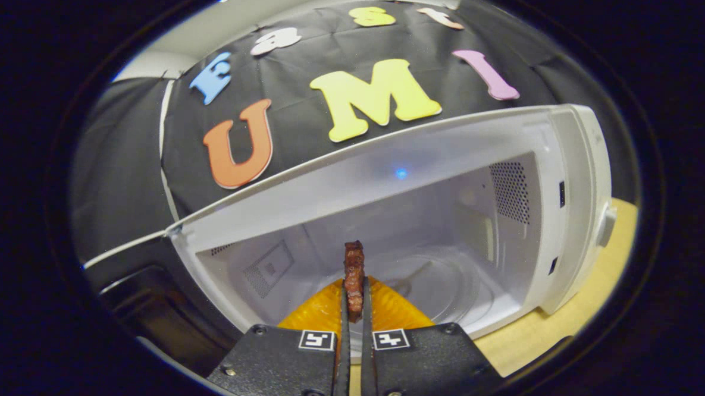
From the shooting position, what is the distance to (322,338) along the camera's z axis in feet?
0.19

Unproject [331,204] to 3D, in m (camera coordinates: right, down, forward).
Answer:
(-0.011, 0.004, 0.093)

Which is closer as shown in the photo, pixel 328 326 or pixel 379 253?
pixel 328 326

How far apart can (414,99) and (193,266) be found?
64.2 centimetres

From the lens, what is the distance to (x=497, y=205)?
0.17m

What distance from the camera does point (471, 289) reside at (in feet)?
0.63

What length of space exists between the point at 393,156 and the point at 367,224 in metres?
0.31

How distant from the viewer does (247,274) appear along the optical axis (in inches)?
7.09

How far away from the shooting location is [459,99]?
0.46 m

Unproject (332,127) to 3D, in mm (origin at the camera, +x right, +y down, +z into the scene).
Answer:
(-57, -230, 512)

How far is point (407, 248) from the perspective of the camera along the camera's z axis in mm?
370

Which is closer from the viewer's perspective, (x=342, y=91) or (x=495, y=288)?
(x=495, y=288)

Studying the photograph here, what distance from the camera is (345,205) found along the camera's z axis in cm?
9.2

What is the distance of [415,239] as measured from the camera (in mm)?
372

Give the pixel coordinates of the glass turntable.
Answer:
(441,286)

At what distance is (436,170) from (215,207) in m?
0.13

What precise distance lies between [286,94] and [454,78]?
56.0 centimetres

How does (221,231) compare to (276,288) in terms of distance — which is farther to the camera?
(276,288)
